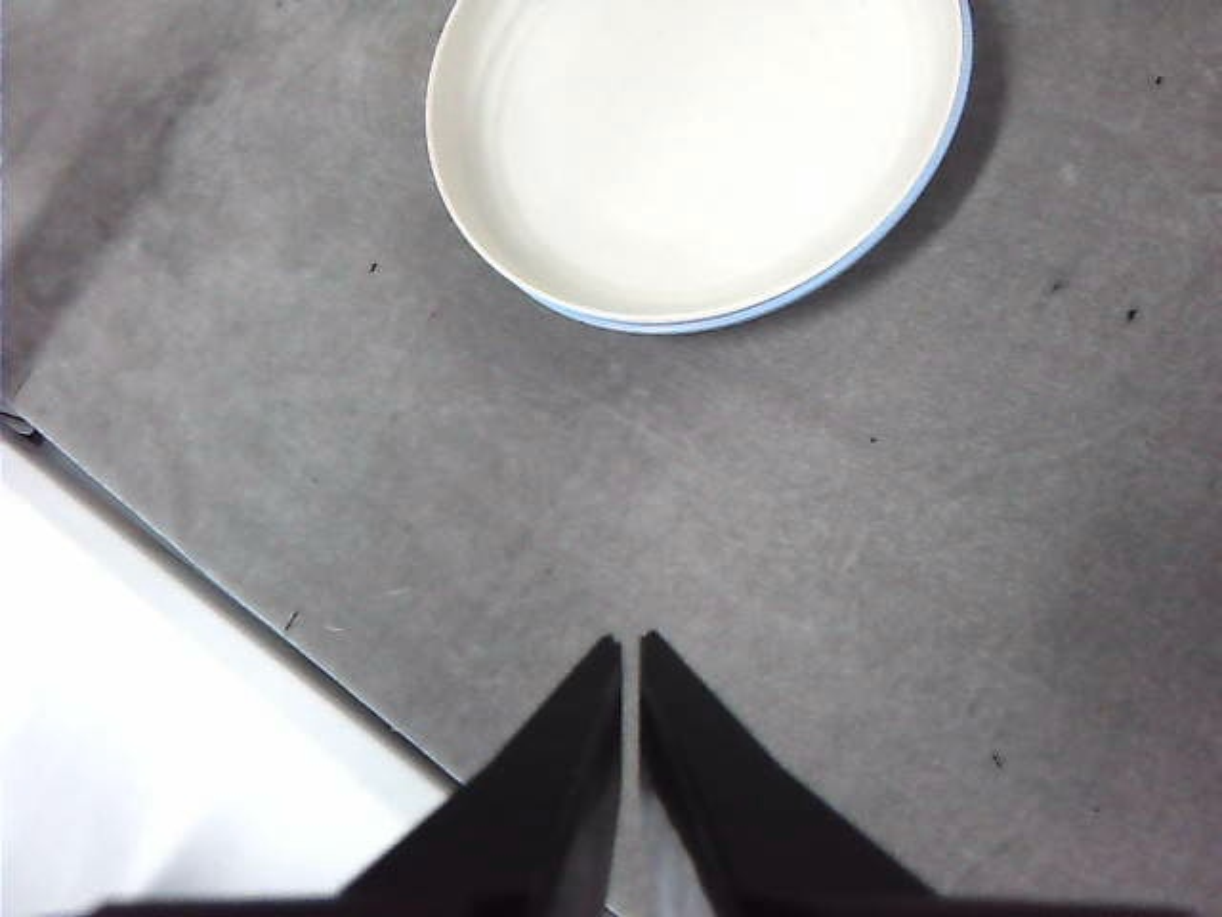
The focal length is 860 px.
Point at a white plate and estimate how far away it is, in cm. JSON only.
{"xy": [663, 163], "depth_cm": 34.7}
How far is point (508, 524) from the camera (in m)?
0.334
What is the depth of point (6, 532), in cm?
41.9
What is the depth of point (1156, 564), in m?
0.259
